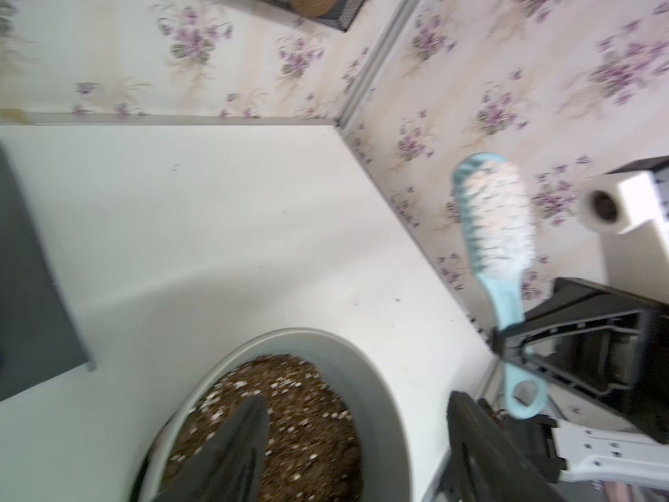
Determine the lateral and vertical displacement of the end effector required to align it with the soil in the gripper's frame.
[1] 4.6 cm to the left and 19.7 cm down
[2] 4.6 cm to the right and 19.7 cm down
[3] 4.6 cm to the left and 19.7 cm up
[4] 4.6 cm to the right and 19.7 cm up
1
Is the gap between the fingertips and the teal brush smaller than 7 cm?
[1] No
[2] Yes
1
How far must the jaws travel forward to reach the level of the soil?
[1] 17.9 cm
[2] 10.4 cm
2
